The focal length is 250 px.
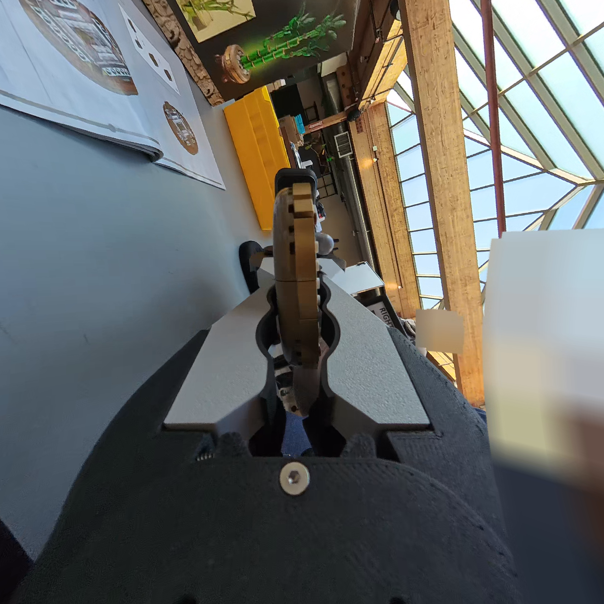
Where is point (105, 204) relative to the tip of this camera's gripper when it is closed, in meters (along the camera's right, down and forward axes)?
(-0.121, -0.046, 0.004)

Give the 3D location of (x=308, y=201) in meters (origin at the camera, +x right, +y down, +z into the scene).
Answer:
(0.003, -0.042, 0.105)

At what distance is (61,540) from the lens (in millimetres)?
46

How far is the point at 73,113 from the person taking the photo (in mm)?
145

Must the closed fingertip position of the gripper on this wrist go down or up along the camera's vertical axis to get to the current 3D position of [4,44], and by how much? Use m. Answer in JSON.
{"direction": "up", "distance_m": 0.108}

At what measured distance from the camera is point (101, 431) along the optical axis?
11.9cm

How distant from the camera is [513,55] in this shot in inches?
171.25

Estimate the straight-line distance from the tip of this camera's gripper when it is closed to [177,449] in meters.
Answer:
0.109

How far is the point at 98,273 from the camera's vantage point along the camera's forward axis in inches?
5.49

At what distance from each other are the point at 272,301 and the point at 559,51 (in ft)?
21.928

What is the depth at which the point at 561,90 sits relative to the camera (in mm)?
4284

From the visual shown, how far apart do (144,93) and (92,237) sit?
184 mm

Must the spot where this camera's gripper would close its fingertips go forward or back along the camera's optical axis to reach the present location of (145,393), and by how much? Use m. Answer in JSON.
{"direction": "back", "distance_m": 0.081}

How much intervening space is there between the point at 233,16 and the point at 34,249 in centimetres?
41.0

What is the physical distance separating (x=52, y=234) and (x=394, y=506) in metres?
0.169

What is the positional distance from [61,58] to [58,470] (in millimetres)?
212

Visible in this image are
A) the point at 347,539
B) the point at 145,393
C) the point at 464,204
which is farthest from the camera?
the point at 464,204

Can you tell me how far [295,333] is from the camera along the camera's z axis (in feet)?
0.357

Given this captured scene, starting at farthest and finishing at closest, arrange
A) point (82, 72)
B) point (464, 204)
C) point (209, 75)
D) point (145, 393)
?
point (464, 204), point (209, 75), point (82, 72), point (145, 393)

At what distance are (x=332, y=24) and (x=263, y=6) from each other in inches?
4.54

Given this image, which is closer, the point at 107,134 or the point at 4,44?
the point at 4,44

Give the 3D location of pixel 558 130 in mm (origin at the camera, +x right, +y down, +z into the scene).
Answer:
(4761, -3185, 4703)

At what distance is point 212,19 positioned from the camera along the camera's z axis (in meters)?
0.324

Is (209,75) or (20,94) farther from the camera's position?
(209,75)

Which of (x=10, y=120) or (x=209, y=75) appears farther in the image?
(x=209, y=75)

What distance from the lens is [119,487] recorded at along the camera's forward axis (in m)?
0.053

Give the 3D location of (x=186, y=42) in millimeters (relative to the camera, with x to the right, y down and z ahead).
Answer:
(-155, -348, 340)
